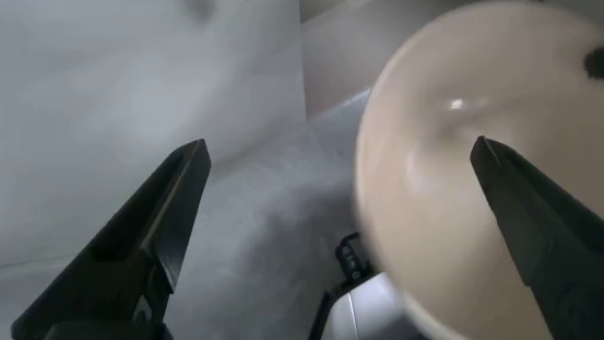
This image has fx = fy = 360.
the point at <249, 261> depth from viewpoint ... 68.1 cm.
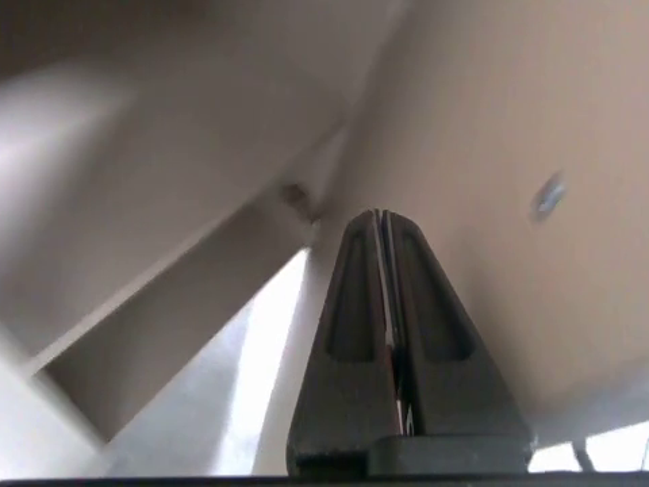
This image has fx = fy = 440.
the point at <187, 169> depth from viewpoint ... 37.0 cm.
